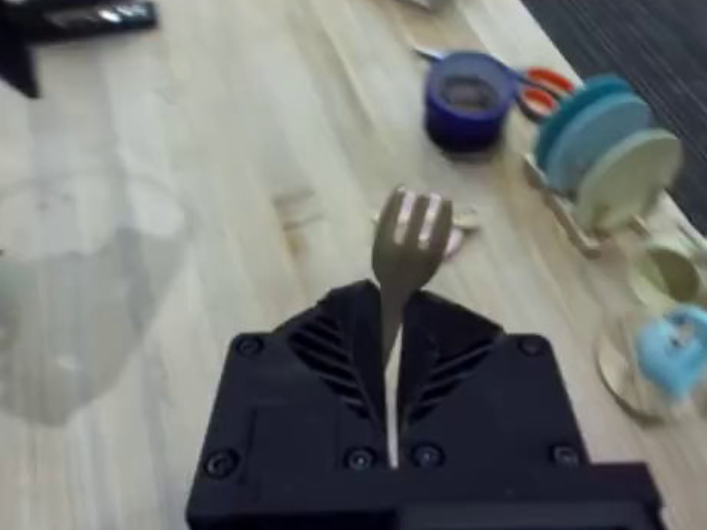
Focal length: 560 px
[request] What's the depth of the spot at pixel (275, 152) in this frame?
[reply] Roughly 62.7 cm.
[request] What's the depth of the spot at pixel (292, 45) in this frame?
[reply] Roughly 70.9 cm.
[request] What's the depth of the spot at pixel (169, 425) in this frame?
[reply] Roughly 48.5 cm.
